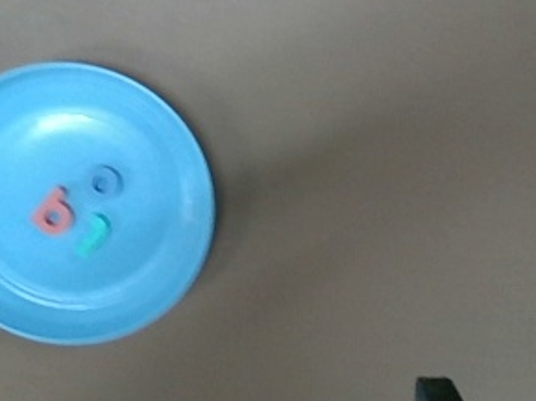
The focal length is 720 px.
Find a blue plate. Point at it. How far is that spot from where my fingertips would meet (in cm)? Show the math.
Where the fingertips would meet: at (206, 393), depth ≈ 16.4 cm
Blue plate: at (67, 207), depth ≈ 49.9 cm
Forward = object depth - fingertip depth = 49.9 - 16.4 = 33.5 cm
Right of the fingertips ≈ -11.8 cm
Down from the fingertips ≈ -0.3 cm
Total distance = sqrt(forward^2 + right^2 + down^2) = sqrt(33.5^2 + (-11.8)^2 + (-0.3)^2) = 35.5 cm
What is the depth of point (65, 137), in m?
0.494
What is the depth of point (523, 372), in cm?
54.6
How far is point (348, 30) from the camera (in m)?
0.496
